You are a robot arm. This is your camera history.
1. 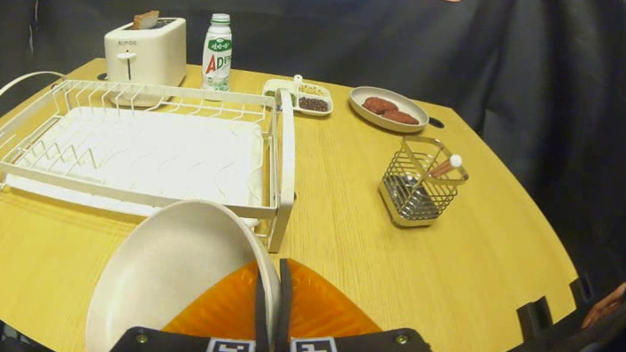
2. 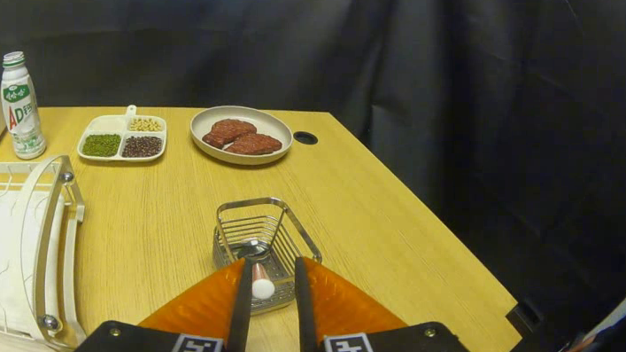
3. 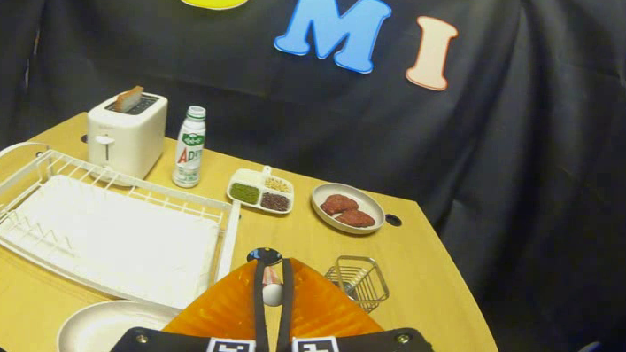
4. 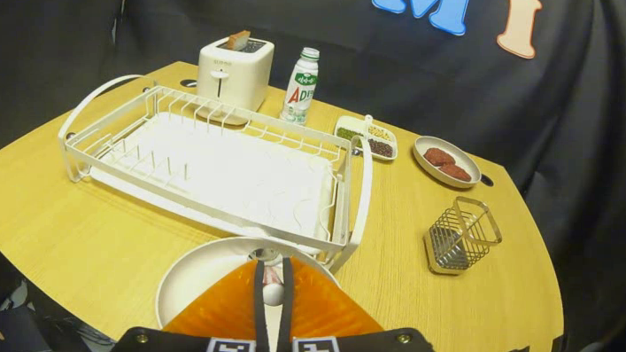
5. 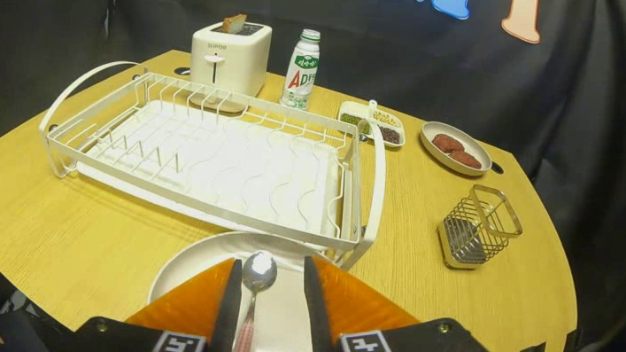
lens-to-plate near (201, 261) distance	0.255 m
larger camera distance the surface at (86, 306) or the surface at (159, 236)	The surface at (159, 236)
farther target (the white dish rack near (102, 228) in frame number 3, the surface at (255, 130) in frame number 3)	The surface at (255, 130) in frame number 3
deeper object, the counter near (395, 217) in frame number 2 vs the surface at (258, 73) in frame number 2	The surface at (258, 73) in frame number 2
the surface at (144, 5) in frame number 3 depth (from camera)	0.636 m
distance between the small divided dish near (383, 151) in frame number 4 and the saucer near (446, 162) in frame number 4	0.179 m
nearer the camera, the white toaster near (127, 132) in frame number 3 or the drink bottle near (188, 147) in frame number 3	The white toaster
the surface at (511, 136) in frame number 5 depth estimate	0.891 m
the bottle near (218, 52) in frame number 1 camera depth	0.457 m
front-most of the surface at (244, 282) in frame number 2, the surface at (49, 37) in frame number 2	The surface at (244, 282) in frame number 2
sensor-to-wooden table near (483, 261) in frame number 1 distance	0.317 m
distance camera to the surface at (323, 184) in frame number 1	0.402 m
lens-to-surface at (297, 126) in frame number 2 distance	0.686 m
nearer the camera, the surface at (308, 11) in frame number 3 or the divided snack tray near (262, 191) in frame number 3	The divided snack tray near (262, 191) in frame number 3
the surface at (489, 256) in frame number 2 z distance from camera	0.764 m
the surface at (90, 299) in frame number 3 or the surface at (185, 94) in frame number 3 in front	The surface at (90, 299) in frame number 3
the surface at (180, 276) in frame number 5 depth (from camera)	0.232 m
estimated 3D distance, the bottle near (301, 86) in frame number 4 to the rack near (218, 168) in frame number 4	0.251 m
